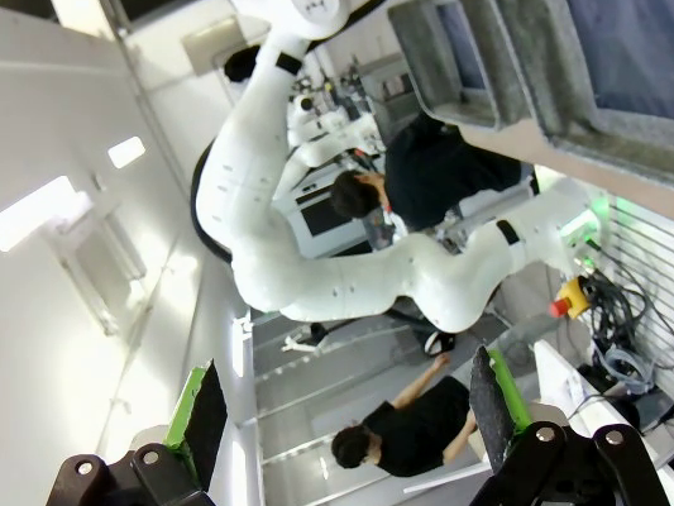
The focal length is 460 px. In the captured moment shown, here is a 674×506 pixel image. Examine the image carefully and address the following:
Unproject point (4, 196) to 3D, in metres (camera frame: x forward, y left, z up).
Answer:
(2.047, 1.810, 0.303)

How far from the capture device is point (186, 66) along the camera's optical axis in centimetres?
553.4

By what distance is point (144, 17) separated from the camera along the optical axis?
5.235 m

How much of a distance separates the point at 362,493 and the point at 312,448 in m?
0.696

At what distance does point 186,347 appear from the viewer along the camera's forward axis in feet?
11.896

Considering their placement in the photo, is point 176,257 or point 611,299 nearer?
point 611,299

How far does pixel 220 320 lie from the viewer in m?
4.823

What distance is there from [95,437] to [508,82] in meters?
2.401

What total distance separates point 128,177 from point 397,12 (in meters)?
3.906

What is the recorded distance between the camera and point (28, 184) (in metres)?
2.343

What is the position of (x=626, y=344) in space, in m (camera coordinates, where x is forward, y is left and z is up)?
(0.828, -0.610, -0.194)

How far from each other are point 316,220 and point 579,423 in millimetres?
2476

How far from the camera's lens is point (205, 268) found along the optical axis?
16.641 feet

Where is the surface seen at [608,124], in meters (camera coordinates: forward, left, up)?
(0.463, -0.319, 0.150)

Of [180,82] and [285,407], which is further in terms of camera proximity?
[180,82]

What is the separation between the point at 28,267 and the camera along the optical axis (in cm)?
207.1

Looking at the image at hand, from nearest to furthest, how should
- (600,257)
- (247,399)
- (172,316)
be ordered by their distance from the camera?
1. (600,257)
2. (172,316)
3. (247,399)

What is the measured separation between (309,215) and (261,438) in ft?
7.287

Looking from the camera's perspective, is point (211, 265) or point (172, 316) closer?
point (172, 316)

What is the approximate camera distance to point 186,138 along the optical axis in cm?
581.9

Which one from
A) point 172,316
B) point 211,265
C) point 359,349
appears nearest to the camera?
point 172,316

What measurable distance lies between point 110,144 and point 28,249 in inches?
82.93

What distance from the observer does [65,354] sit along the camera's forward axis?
6.892 ft
